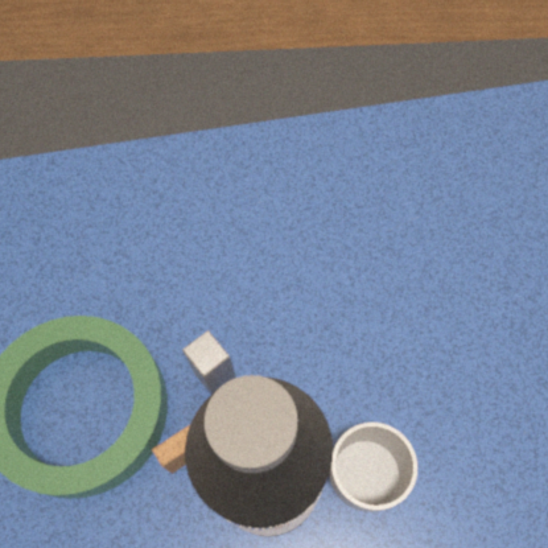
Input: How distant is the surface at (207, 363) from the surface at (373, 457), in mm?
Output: 116mm
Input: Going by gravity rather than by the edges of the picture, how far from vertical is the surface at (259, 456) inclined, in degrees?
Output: 90°
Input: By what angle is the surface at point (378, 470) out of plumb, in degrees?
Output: 90°
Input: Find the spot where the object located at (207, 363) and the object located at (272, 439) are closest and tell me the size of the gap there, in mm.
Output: 32mm
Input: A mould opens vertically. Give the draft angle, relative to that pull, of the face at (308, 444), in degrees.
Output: 25°
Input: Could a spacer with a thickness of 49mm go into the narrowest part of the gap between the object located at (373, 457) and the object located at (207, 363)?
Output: yes
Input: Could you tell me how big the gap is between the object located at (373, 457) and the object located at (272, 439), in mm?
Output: 5mm
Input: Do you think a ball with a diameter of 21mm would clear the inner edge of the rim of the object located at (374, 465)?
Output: yes
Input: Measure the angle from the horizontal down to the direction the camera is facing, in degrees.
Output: 65°
